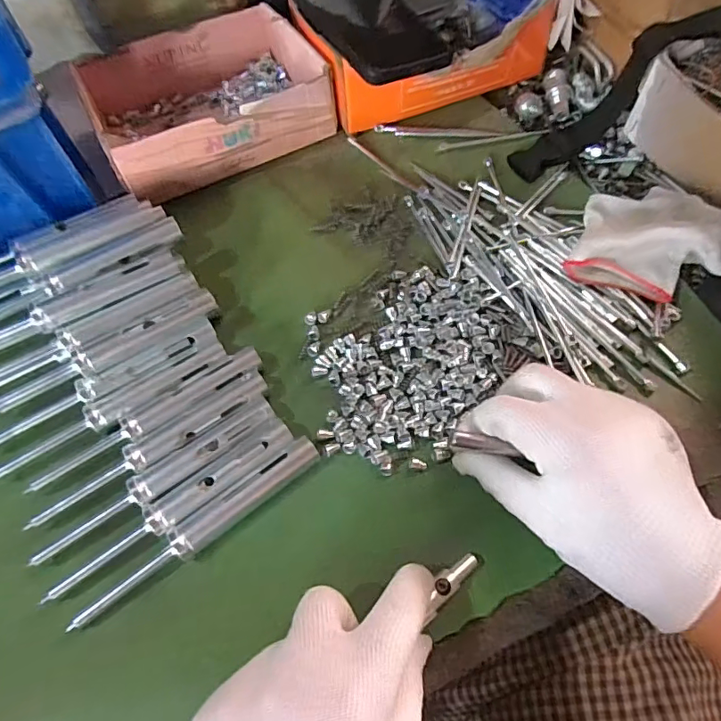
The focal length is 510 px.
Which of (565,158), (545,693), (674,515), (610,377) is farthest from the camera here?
(565,158)

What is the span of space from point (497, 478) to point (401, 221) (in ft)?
0.679

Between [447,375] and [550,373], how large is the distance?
7.4 centimetres

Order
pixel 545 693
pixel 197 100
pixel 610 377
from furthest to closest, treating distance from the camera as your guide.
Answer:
pixel 197 100 → pixel 545 693 → pixel 610 377

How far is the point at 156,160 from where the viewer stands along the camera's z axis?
373 mm

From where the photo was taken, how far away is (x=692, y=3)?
353 mm

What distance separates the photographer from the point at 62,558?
28.2 centimetres

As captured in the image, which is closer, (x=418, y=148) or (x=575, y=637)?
(x=575, y=637)

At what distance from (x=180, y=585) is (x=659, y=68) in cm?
44.2

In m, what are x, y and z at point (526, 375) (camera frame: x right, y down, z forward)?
(0.084, 0.008, 0.254)

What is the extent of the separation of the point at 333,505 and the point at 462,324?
0.139 m

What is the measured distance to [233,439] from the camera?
0.956 feet

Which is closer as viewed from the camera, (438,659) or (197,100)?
(438,659)

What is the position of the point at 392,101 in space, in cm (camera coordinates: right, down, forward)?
(2.6, -20.8, 41.0)

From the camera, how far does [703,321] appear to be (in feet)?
1.041

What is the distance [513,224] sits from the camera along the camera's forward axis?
36.1cm

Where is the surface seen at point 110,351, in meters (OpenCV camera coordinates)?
(-0.150, -0.005, 0.308)

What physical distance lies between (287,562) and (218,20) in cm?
44.0

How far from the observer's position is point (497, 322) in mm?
326

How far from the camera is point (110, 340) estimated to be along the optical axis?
307mm

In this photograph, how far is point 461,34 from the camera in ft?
1.413

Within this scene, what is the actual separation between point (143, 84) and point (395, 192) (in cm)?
24.3

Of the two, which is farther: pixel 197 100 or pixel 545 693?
pixel 197 100
